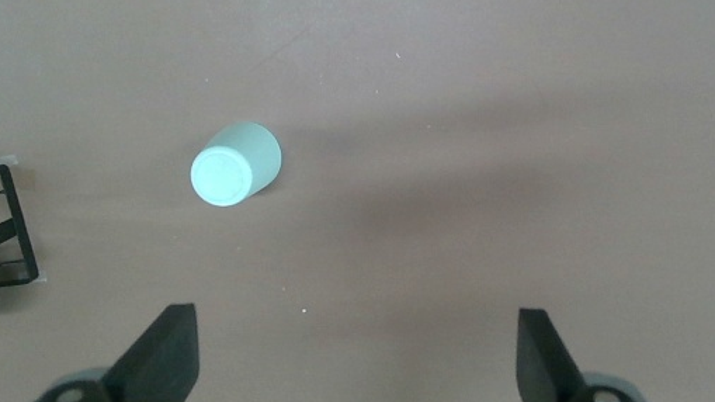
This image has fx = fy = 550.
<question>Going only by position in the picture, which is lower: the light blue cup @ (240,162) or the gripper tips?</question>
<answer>The gripper tips</answer>
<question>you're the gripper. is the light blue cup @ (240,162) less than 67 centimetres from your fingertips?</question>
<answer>Yes</answer>
